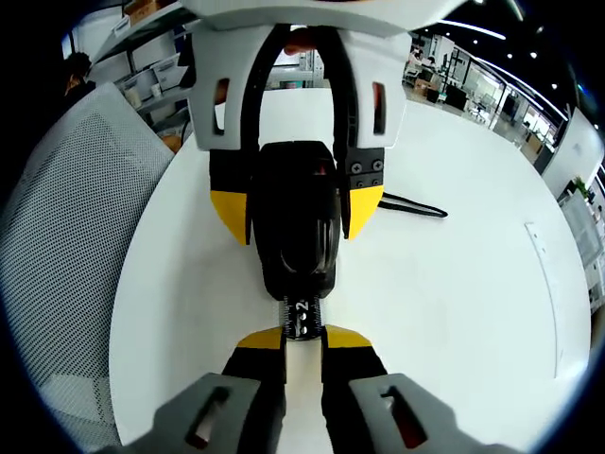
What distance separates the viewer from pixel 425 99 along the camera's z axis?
2628 millimetres

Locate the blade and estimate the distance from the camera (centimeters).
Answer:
[302,317], 11.9 centimeters

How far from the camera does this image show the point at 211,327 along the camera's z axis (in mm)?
121

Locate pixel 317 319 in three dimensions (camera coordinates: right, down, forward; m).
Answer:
(0.007, 0.055, 0.119)

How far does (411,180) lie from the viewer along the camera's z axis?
212 mm

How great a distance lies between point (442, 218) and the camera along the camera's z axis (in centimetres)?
18.1

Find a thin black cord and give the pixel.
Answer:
(411, 209)

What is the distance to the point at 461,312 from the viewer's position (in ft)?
0.406

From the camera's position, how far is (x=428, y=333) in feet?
0.386

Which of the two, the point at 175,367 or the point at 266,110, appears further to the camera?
the point at 266,110

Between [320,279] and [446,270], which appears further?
[446,270]

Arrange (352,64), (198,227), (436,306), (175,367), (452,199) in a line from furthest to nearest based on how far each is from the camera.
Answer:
(452,199)
(198,227)
(436,306)
(175,367)
(352,64)

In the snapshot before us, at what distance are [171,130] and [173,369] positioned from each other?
62.15 inches

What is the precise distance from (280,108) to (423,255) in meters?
0.344

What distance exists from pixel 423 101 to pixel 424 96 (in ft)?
1.284

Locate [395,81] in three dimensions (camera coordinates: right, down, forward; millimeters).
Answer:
(42, -70, 66)

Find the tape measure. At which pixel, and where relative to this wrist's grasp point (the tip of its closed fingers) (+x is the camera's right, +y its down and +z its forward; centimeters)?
(298, 218), offset (-0.8, -6.9, -3.5)

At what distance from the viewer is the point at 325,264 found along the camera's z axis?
0.105 meters

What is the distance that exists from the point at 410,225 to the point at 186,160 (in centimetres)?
29.5

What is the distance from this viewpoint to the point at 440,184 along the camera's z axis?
0.696 ft
